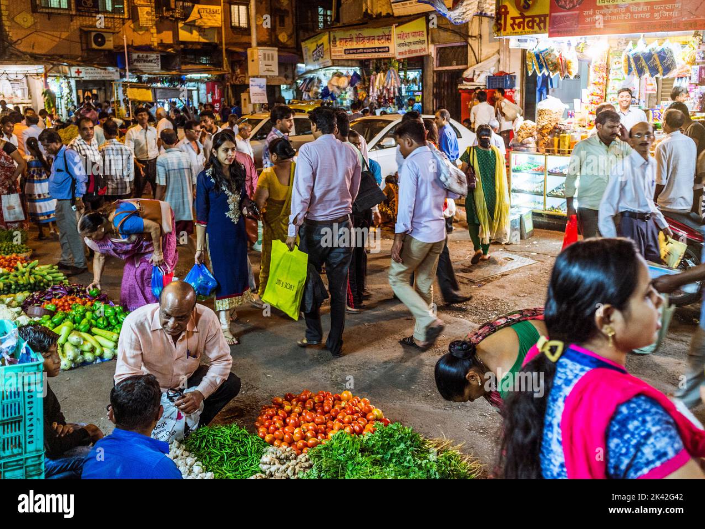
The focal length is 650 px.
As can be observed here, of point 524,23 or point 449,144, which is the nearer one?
point 449,144

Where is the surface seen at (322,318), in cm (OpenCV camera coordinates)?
(-35, 63, 753)

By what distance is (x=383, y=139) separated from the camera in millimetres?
12830

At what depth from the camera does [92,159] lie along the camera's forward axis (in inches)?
362

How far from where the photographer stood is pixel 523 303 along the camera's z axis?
7.67 m

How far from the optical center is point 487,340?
3096mm

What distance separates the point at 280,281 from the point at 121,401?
11.2 ft

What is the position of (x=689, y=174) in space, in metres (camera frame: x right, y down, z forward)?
(3.86, -1.04, 7.47)

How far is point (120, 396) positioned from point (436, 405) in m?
2.84

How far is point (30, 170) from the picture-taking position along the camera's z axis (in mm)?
10695

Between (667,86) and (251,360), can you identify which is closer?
(251,360)

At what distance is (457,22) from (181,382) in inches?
483

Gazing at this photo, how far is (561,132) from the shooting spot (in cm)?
1118

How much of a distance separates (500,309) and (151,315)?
14.7 feet

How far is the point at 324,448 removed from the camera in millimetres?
4167

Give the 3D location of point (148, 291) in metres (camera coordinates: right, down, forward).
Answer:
(-1.83, 0.24, 5.85)

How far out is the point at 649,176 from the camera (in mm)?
6184

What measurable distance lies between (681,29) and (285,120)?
6890 mm

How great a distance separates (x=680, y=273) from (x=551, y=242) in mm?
6643

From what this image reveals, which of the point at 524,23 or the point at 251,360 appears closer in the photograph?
the point at 251,360

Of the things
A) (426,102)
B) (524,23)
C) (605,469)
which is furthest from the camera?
(426,102)

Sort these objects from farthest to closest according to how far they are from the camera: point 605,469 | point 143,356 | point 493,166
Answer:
point 493,166
point 143,356
point 605,469

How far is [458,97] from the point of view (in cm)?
1716
